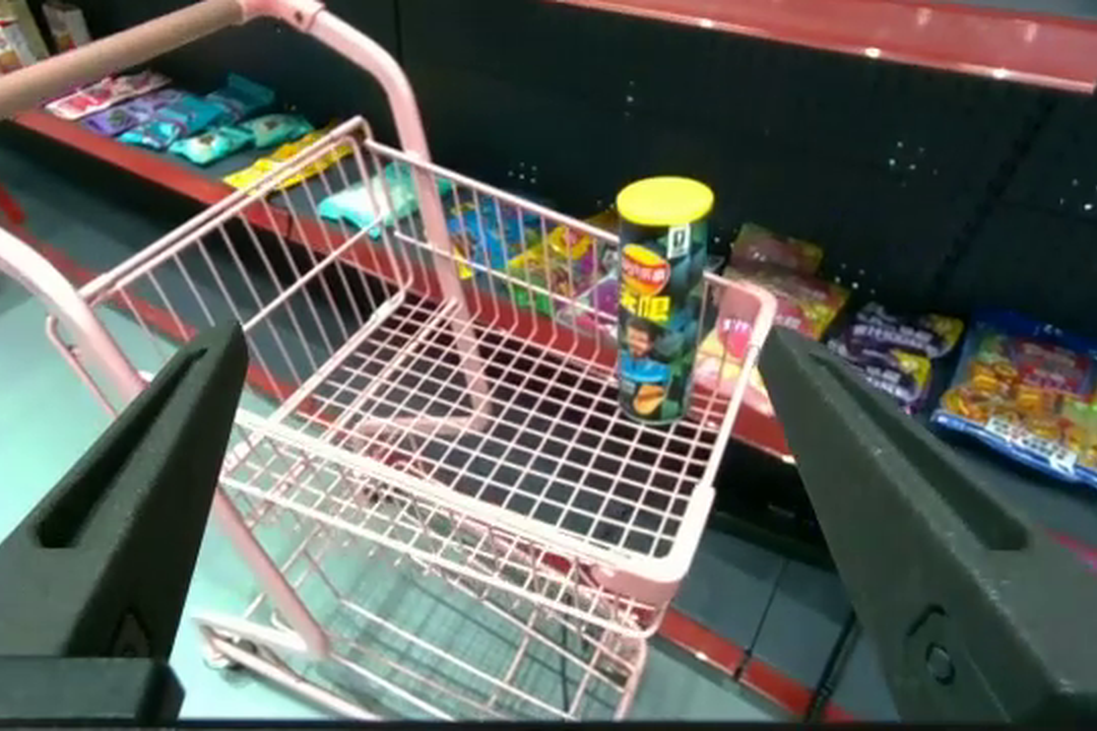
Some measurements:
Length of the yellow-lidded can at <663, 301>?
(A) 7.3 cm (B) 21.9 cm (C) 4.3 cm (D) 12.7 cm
B

